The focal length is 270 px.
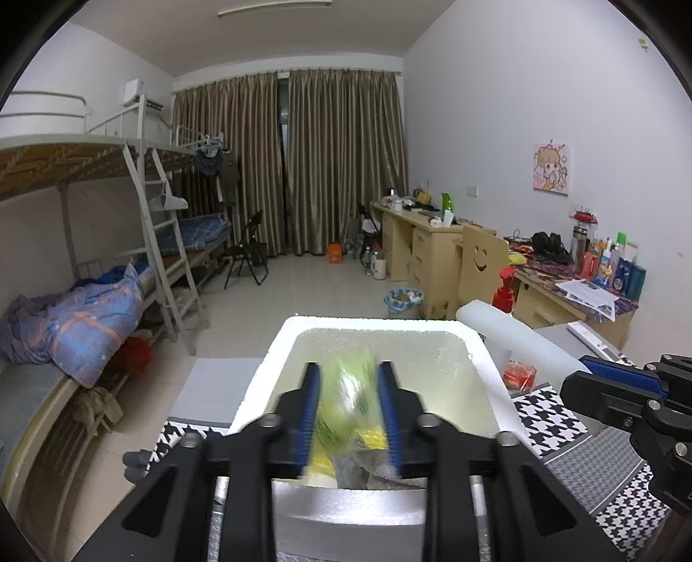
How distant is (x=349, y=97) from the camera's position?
288.1 cm

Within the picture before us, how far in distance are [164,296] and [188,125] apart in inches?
112.45

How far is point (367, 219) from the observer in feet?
10.084

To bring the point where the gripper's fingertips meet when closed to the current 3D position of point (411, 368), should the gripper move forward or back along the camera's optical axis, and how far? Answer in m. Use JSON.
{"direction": "forward", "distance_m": 0.111}

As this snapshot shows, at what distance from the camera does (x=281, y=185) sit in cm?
331.1

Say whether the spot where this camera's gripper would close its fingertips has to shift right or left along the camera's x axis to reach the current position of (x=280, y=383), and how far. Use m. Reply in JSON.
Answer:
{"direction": "left", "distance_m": 0.046}

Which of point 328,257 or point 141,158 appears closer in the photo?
point 141,158

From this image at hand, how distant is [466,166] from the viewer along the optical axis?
6.515 feet

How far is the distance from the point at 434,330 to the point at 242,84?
4.118 metres

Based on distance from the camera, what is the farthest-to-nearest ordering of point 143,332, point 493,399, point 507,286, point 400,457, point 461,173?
point 461,173, point 143,332, point 507,286, point 493,399, point 400,457

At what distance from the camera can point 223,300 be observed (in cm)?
241.6

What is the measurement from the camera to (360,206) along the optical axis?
120.03 inches

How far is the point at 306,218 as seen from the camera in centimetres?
354.3

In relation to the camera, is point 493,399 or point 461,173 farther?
point 461,173

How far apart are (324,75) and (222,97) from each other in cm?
145.4

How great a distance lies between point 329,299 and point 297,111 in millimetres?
2633

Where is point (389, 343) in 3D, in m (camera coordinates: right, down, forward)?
(0.036, 0.037, 0.233)

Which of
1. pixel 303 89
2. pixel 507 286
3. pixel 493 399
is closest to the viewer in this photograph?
pixel 493 399

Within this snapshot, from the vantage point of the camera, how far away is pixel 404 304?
5.624 feet

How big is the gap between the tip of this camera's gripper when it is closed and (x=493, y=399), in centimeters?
10.0

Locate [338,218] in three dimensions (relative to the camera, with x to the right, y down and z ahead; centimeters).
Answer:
(-13.5, -115.9, 360.7)

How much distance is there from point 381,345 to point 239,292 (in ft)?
8.634

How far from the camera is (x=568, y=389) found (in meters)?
0.083

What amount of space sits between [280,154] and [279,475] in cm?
378.5

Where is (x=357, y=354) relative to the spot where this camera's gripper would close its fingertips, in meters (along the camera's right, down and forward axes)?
(0.008, 0.014, 0.109)

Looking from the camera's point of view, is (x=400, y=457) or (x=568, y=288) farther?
(x=568, y=288)

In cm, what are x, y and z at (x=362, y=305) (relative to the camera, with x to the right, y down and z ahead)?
(12.2, 3.9, 230.9)
